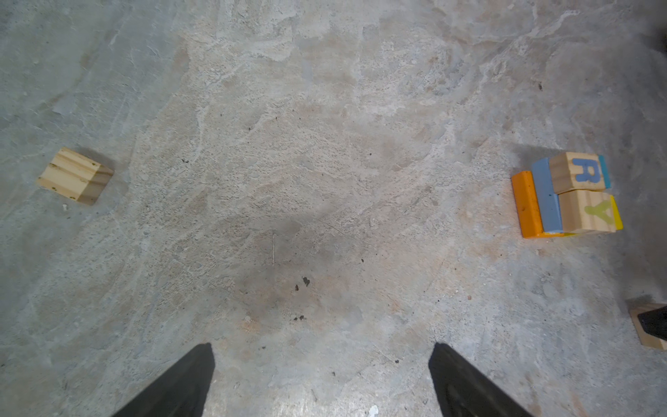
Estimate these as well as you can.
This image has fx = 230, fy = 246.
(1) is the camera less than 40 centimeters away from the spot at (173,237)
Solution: yep
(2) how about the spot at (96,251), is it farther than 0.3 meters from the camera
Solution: nope
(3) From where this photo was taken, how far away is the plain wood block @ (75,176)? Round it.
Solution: 17 centimeters
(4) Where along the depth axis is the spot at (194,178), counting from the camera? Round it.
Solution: 19 centimeters
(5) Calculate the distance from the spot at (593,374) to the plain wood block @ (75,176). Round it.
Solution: 44 centimeters
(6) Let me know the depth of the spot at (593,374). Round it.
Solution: 20 centimeters
